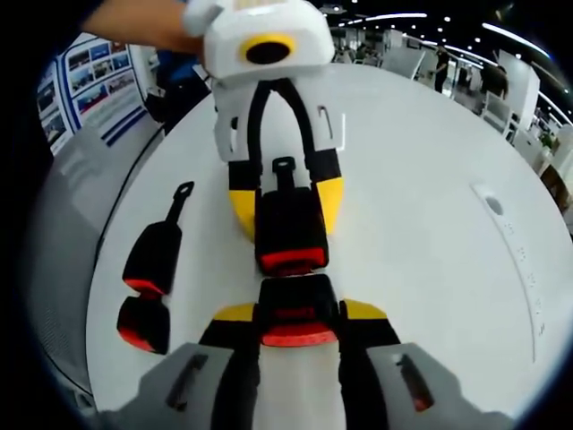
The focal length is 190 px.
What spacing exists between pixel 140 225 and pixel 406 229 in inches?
12.68

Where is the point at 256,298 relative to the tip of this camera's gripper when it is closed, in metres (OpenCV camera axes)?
(-0.033, -0.001, 0.009)

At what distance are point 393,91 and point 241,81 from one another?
2.203 ft

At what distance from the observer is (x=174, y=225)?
0.549 ft

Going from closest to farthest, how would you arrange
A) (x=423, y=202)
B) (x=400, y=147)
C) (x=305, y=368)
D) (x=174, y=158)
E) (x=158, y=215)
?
1. (x=305, y=368)
2. (x=423, y=202)
3. (x=158, y=215)
4. (x=400, y=147)
5. (x=174, y=158)

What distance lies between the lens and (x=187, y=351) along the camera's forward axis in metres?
0.05

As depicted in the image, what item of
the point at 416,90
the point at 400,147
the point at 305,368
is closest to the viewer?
the point at 305,368

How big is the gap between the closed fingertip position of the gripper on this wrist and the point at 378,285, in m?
0.06

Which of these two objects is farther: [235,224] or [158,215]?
[158,215]

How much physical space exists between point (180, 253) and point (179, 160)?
0.21m

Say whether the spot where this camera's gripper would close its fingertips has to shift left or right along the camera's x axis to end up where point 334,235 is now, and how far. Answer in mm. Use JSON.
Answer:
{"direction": "right", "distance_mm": 31}

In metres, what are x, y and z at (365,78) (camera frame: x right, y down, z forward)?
(0.330, -0.655, 0.649)

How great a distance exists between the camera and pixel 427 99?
0.47m

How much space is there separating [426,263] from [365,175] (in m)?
0.12

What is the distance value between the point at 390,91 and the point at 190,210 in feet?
2.30

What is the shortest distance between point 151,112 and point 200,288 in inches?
76.01

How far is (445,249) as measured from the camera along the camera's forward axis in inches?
5.45

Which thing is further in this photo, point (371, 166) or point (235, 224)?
point (371, 166)

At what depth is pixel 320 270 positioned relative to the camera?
14.5 cm

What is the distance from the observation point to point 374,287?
13.0 centimetres

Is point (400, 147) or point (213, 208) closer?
point (213, 208)

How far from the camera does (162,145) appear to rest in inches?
14.24

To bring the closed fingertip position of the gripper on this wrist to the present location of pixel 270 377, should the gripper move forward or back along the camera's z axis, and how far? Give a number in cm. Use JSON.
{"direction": "back", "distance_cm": 3.0}

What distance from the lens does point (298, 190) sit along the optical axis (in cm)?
15.8

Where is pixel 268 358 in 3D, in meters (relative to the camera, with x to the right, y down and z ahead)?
(-0.018, 0.097, 0.105)

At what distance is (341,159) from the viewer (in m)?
0.23

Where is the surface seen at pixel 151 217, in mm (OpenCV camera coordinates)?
(-194, -4, 204)
